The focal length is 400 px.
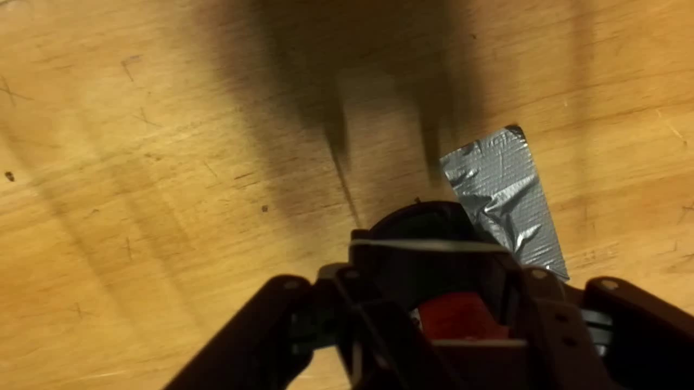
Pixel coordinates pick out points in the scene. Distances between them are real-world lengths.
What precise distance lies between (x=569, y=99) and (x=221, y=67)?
0.609 ft

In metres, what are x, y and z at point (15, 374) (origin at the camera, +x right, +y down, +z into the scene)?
(-0.245, 0.130, 0.293)

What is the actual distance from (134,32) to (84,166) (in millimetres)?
82

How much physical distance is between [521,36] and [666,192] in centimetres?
14.1

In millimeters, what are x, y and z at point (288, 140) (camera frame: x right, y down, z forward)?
(-34, -32, 221)

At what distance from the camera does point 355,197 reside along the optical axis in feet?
0.78

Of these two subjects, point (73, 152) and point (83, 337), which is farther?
point (83, 337)

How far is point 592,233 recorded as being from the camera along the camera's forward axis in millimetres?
257

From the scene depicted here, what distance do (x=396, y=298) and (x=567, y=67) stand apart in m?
0.15

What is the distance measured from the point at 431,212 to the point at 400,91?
75 mm

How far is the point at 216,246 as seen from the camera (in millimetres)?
250

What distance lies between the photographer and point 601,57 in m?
0.21

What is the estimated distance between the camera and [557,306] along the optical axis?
0.10 m

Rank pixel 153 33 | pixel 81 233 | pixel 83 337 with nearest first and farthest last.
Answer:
pixel 153 33
pixel 81 233
pixel 83 337

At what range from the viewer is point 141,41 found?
195 millimetres

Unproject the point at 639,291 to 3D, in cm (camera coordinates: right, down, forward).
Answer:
(8.4, 2.8, 11.5)

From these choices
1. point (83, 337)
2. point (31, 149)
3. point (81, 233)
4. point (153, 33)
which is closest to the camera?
point (153, 33)

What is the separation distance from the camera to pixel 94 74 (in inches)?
7.91

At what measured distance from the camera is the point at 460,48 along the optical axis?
202mm

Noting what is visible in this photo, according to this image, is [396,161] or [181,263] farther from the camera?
[181,263]

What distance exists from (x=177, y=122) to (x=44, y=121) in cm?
6.9

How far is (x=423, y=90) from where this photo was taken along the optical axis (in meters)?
0.21

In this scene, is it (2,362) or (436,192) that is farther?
(2,362)
